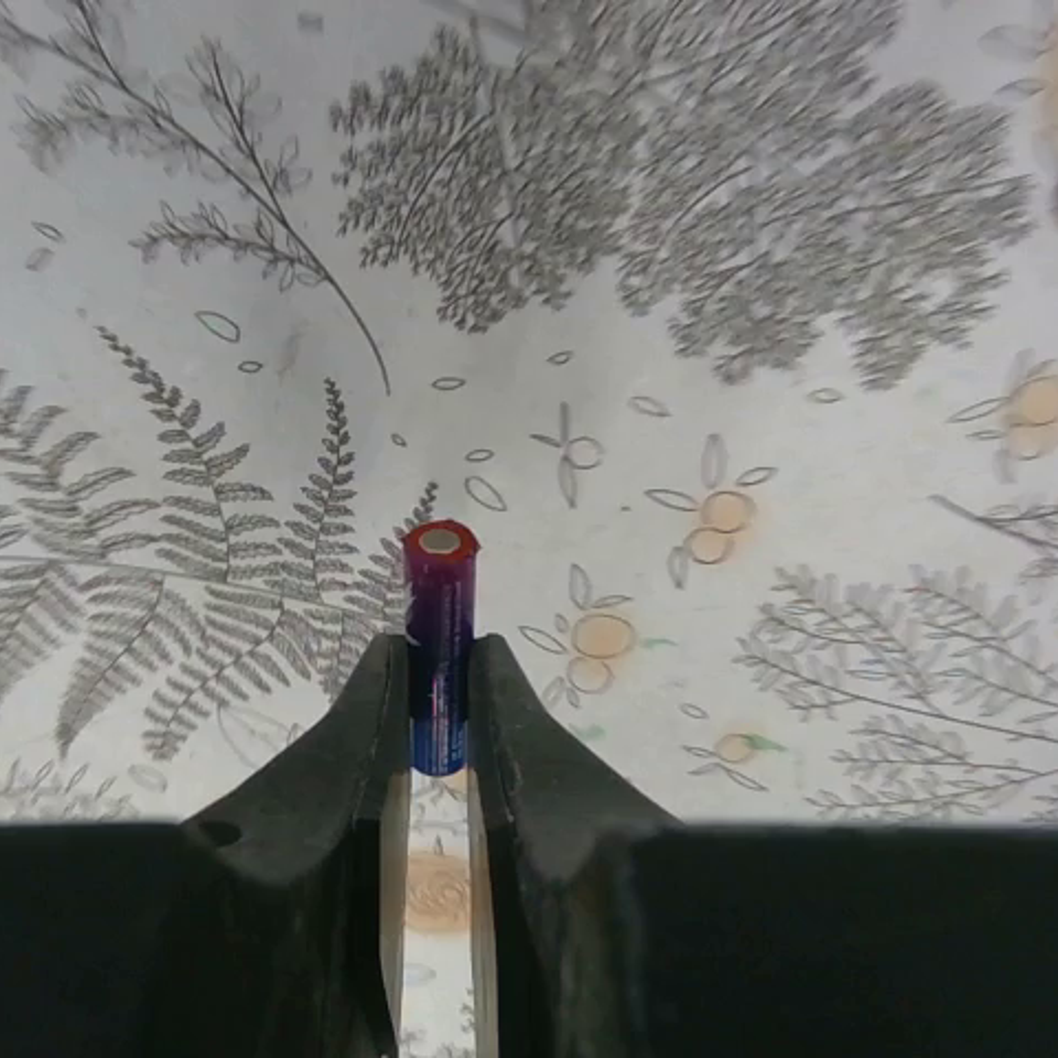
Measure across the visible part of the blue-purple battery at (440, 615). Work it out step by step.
Physical size ≈ 3.9 cm
Edge pixels: (440, 521), (440, 774)
Apparent size = 774 − 521 = 253 px
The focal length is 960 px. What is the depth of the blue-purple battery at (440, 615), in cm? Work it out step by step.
Distance = focal length × physical size ÷ apparent size = 960 × 3.9 ÷ 253 = 14.8 cm
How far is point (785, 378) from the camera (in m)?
0.178
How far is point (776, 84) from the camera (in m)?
0.157
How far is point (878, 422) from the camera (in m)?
0.182
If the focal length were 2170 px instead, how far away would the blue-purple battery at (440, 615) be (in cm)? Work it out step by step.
Distance = focal length × physical size ÷ apparent size = 2170 × 3.9 ÷ 253 = 33.5 cm
